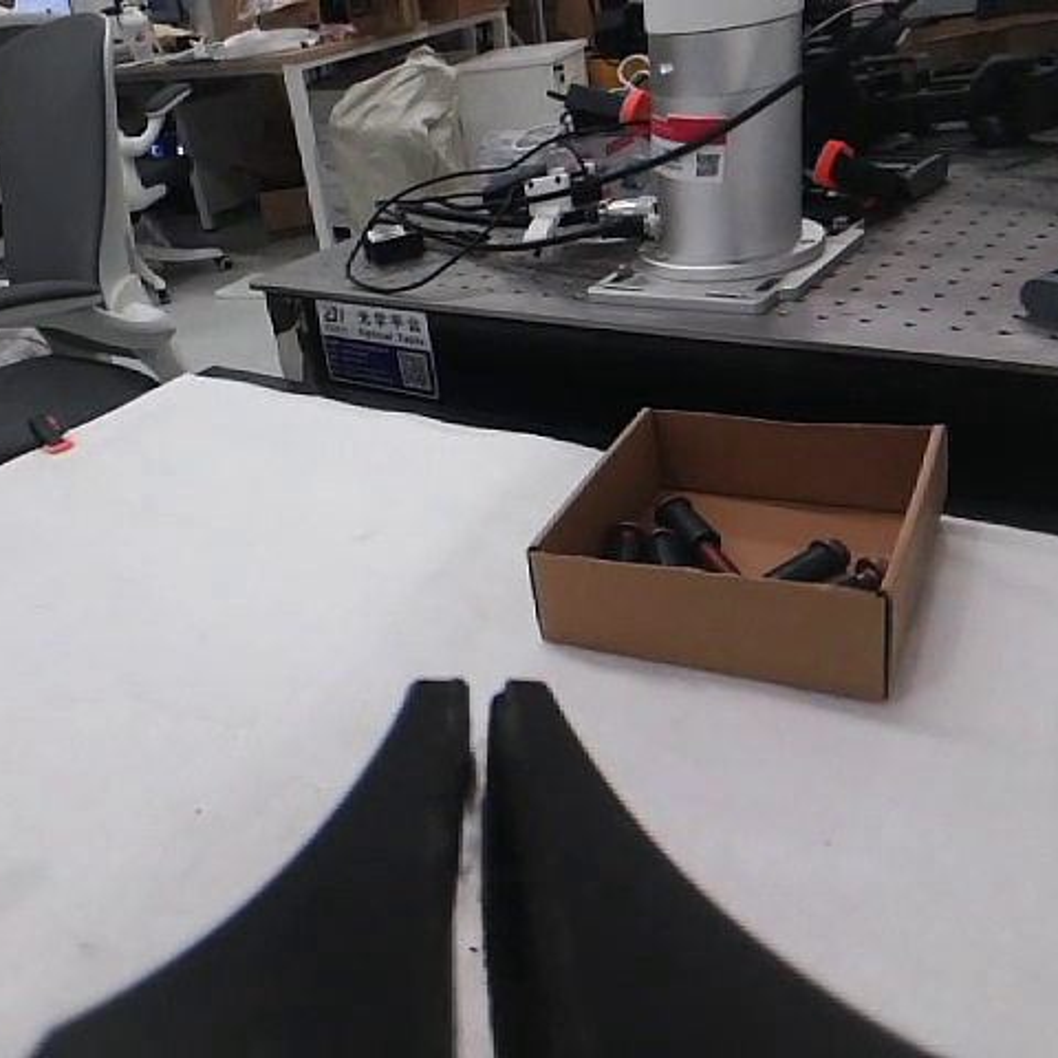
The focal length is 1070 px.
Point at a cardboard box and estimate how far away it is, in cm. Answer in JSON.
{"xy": [779, 486], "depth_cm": 56.5}
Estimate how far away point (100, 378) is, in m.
1.853
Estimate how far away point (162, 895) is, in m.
0.394
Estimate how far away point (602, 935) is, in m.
0.072
